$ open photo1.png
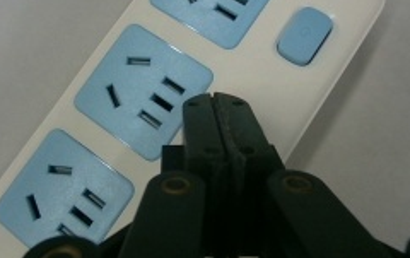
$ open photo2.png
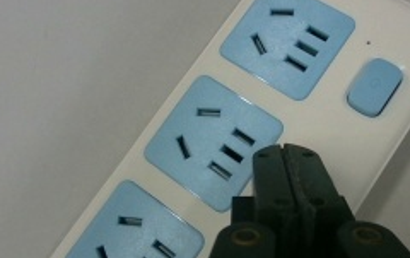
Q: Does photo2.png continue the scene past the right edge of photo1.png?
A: no
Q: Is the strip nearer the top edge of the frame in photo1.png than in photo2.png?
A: yes
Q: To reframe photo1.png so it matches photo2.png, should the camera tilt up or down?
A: up
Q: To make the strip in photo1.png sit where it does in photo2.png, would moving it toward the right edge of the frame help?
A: yes
